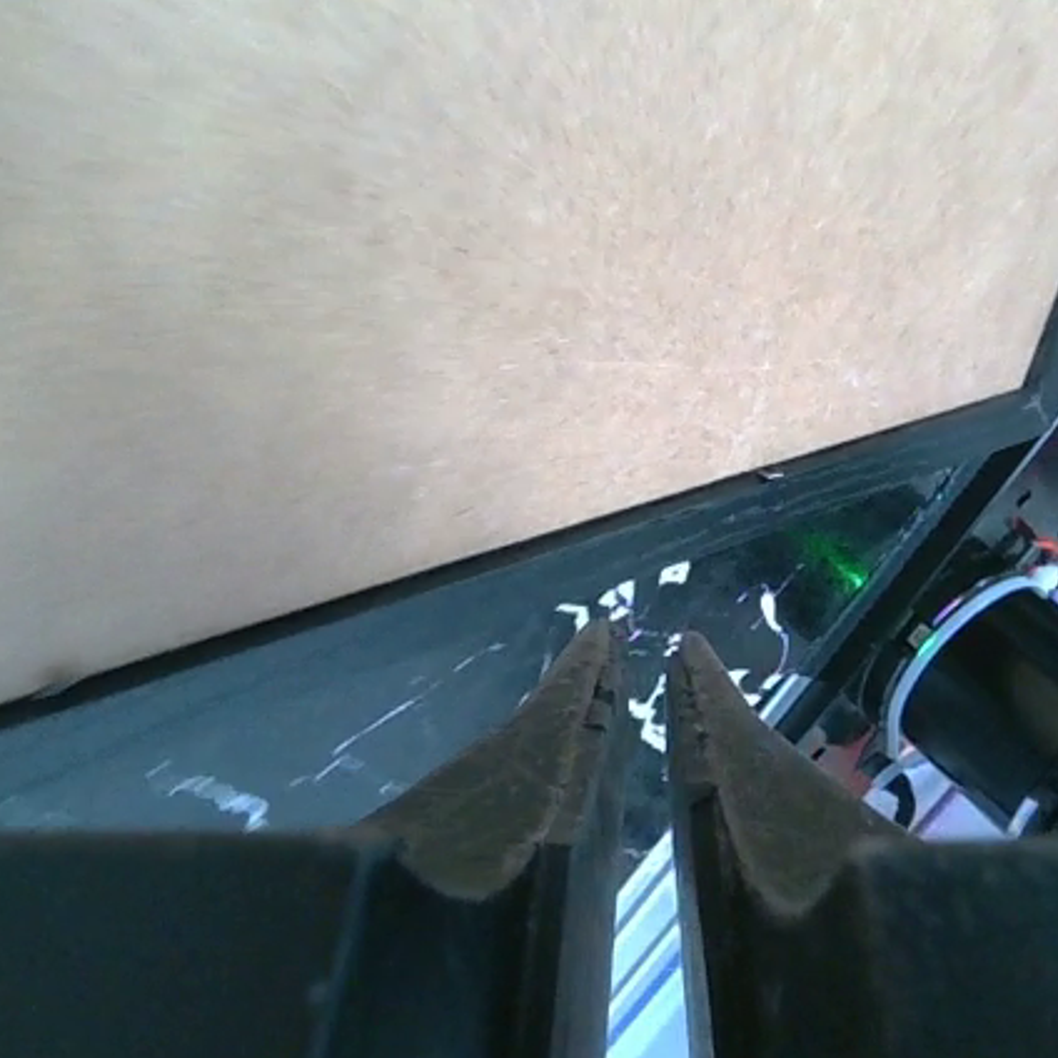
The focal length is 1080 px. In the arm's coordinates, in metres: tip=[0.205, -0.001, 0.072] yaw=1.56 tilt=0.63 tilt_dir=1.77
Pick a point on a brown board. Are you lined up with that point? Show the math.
Brown board: at (233, 255)
Going straight down, the gripper lands at: (461, 445)
Error right in the image ≈ -0.026 m
Error up in the image ≈ 0.045 m
Image right, in the arm's axes = (cos(yaw), sin(yaw)) = (cos(1.56), sin(1.56)) = (0.011, 1.000)
Image up, in the arm's axes = (-sin(yaw), cos(yaw)) = (-1.000, 0.011)
Move = error right · image right + error up · image up = -0.026 · (0.011, 1.000) + 0.045 · (-1.000, 0.011) = (-0.045, -0.026) m
New position = tip + move = (0.205, -0.001) + (-0.045, -0.026) = (0.160, -0.027) m
Length of the move = √((-0.045)² + (-0.026)²) = 0.052 m
Lined up (within 0.02 m)? 0.052 ≥ 0.02, so no
